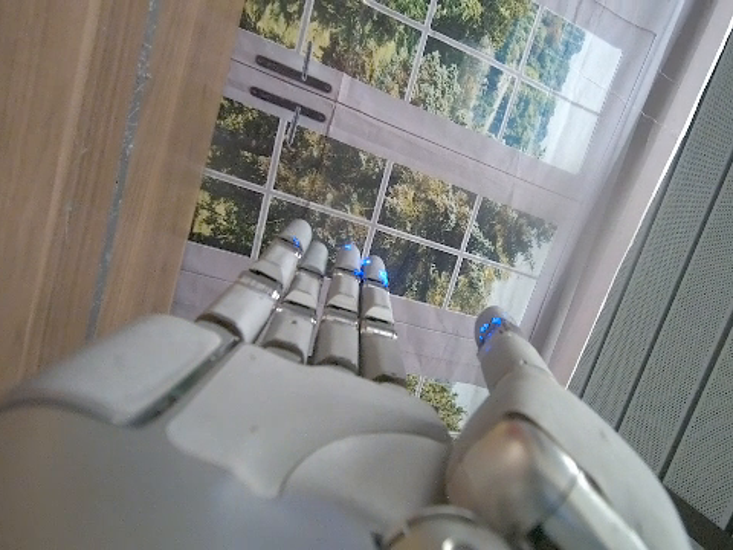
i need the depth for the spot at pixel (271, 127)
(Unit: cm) 60.5 cm
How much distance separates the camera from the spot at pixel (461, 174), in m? 0.674 m
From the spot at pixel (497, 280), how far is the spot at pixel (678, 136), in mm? 467 mm
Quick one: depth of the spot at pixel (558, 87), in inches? 26.2 in
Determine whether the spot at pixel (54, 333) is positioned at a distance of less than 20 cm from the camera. No
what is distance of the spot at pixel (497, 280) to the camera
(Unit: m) 0.733 m
